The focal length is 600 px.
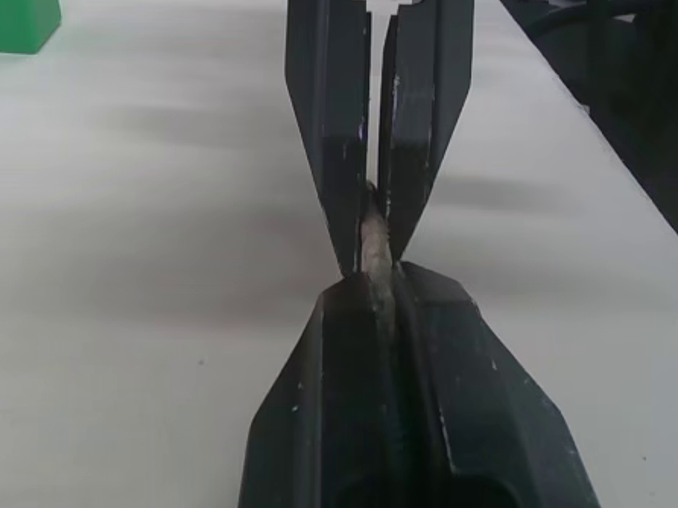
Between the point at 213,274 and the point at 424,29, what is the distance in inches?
2.41

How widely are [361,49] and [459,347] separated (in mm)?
58

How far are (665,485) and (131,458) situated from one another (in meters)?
0.09

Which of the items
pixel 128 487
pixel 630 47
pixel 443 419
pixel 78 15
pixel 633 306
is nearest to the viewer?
pixel 443 419

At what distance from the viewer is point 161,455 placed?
0.10m

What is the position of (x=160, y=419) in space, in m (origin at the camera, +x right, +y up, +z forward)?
(-0.030, -0.027, 0.099)

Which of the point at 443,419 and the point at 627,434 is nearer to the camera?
the point at 443,419

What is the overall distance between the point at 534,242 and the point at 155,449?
95 mm

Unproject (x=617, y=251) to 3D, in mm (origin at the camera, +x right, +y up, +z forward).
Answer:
(67, 1, 145)

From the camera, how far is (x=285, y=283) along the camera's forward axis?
0.12 metres

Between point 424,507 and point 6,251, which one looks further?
point 6,251

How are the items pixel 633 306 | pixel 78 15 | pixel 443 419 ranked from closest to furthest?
pixel 443 419, pixel 633 306, pixel 78 15

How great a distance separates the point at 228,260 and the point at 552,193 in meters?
0.09

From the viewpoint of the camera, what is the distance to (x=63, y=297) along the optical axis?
0.12 m

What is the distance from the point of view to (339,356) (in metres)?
0.07

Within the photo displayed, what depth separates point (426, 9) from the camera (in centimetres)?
10.4

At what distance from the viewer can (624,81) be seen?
2.589ft

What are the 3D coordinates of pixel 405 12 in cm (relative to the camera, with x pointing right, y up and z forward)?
(1.2, 4.3, 10.5)

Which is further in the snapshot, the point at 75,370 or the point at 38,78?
the point at 38,78

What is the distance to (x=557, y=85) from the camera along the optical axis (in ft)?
0.69

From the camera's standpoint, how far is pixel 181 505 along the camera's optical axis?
9.0 centimetres

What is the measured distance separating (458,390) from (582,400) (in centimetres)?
5.8

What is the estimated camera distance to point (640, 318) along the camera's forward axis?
129 millimetres
